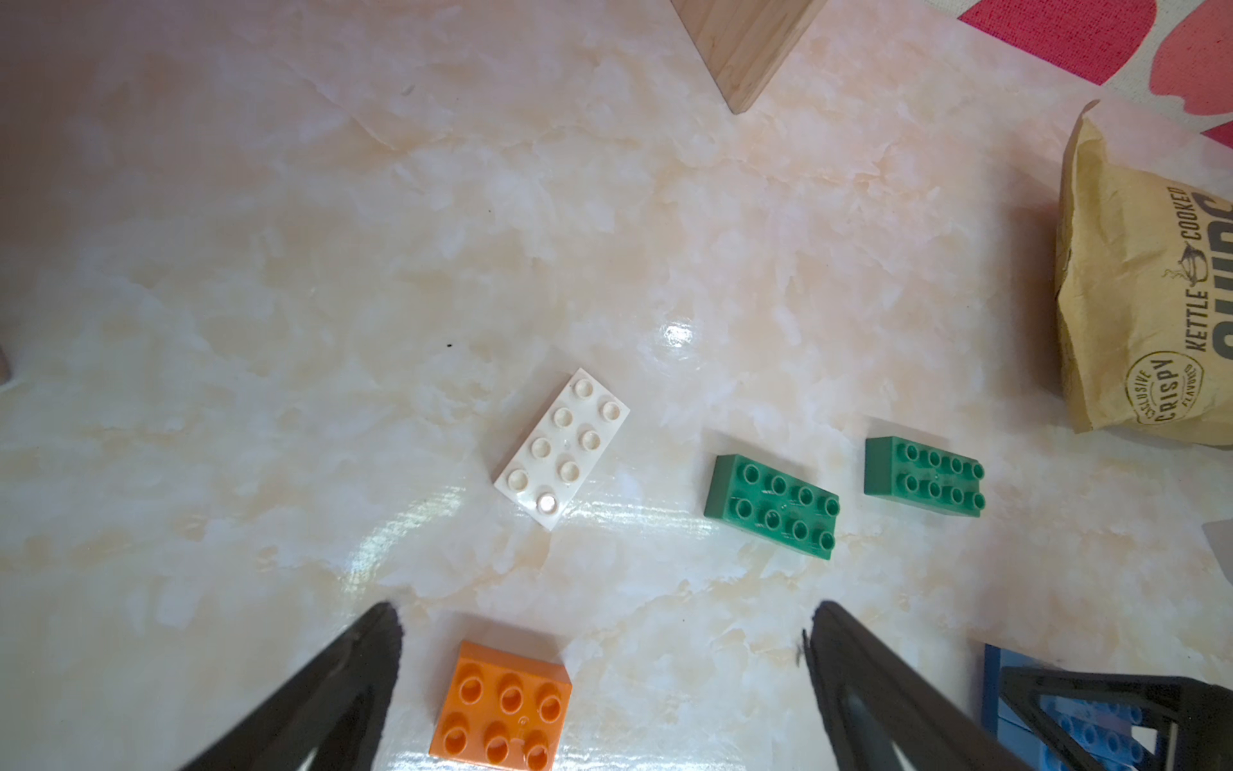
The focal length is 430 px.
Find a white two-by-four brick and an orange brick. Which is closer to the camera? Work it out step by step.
White two-by-four brick: pixel (562, 448), depth ≈ 19.6 cm
Orange brick: pixel (507, 702), depth ≈ 17.2 cm
Compare the depths: 17.2 < 19.6
Closer: orange brick
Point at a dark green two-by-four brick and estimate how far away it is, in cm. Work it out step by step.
Location: (760, 499)
Endpoints: (712, 481), (834, 527)
Span in pixels = sqrt((834 - 712)^2 + (527 - 481)^2) = 130 px
True span ≈ 6.7 cm
Depth = focal length * true span / span in pixels = 430 * 6.7 / 130 = 22.2 cm
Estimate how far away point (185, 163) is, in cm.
19.5
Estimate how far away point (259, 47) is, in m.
0.21
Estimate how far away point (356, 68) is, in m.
0.23
